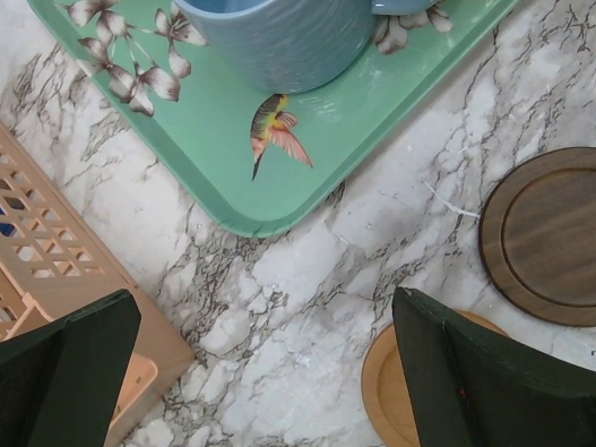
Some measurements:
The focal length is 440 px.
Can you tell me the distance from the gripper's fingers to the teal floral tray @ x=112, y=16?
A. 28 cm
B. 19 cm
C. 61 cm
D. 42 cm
A
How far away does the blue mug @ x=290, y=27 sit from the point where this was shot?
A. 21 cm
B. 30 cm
A
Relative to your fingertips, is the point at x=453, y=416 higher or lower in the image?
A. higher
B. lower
B
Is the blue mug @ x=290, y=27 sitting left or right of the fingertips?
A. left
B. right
B
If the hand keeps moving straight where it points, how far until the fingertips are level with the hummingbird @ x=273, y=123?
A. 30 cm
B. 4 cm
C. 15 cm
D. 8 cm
C
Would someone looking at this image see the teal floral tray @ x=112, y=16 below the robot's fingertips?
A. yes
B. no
B
